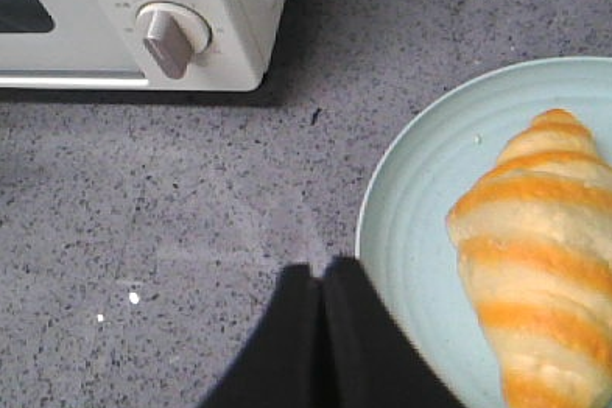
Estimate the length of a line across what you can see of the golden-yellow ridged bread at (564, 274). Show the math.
Actual size ≈ 11.5 cm
Edge pixels: (515, 137), (610, 401)
Apparent size = √((610 − 515)² + (401 − 137)²) = 281 px
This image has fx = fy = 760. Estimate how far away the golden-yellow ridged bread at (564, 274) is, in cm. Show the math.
Depth = focal length × actual size ÷ apparent size = 760 × 11.5 ÷ 281 = 31.1 cm
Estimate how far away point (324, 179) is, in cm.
39.3
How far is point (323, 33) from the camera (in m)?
0.45
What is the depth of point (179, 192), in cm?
40.6
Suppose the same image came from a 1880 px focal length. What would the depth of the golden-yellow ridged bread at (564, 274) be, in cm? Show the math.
Depth = focal length × actual size ÷ apparent size = 1880 × 11.5 ÷ 281 = 76.9 cm
